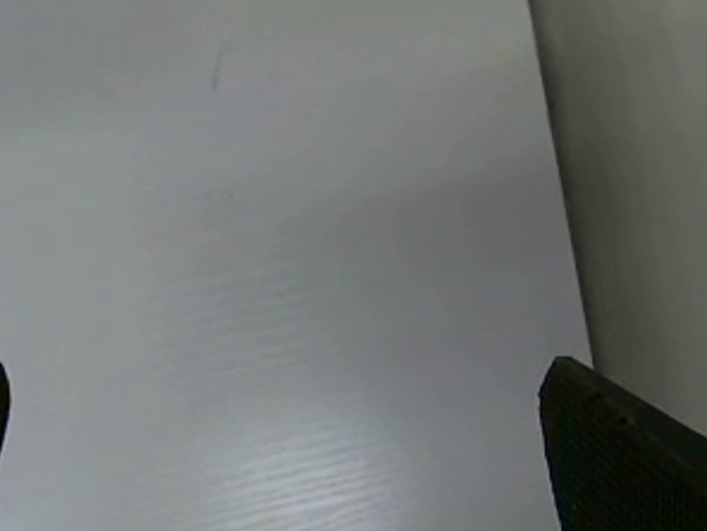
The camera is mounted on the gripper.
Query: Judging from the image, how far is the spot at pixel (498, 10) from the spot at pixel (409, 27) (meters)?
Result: 0.035 meters.
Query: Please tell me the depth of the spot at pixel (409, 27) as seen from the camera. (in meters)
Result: 0.340 meters.
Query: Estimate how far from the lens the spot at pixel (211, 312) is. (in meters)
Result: 0.331 meters.
